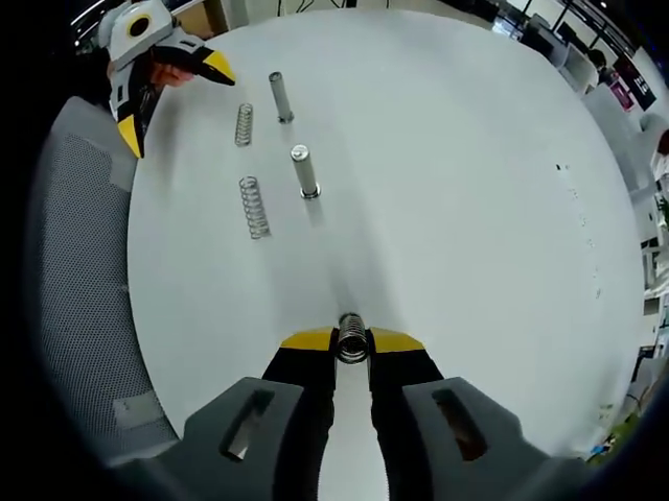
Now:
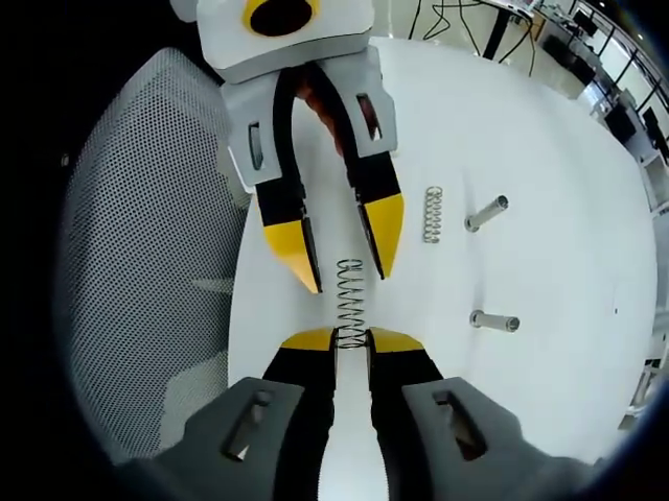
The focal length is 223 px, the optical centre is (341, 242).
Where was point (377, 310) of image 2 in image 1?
[210, 208]
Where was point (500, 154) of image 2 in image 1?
[327, 64]
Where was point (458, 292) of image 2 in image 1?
[283, 168]
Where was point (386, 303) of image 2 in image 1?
[216, 199]
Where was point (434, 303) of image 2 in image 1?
[259, 184]
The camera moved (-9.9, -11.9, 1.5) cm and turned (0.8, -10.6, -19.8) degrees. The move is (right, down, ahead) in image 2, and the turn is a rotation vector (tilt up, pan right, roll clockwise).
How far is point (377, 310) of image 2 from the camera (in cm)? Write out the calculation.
Same point in image 1: (210, 208)
Lens distortion: too large to triangulate
Estimated depth ~ 17.9 cm
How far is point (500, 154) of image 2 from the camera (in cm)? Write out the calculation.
Same point in image 1: (327, 64)
Lens distortion: too large to triangulate
Estimated depth ~ 22.1 cm
